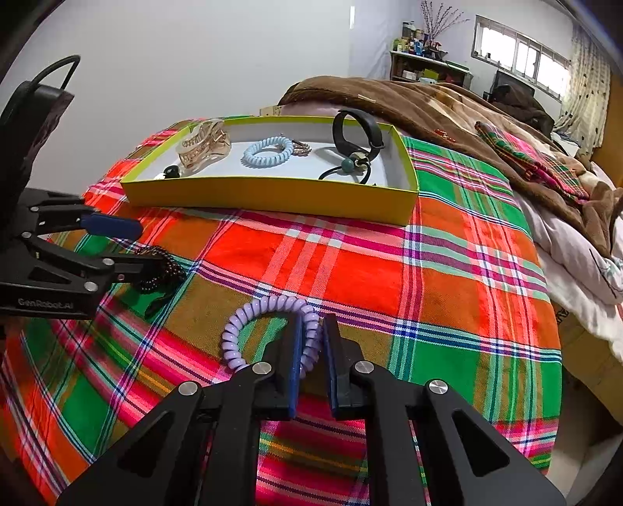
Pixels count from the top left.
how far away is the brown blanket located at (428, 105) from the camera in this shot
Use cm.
47.4 centimetres.
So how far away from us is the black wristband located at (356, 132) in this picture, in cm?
25.5 centimetres.
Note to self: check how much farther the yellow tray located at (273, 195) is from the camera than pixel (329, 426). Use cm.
7.9 centimetres.
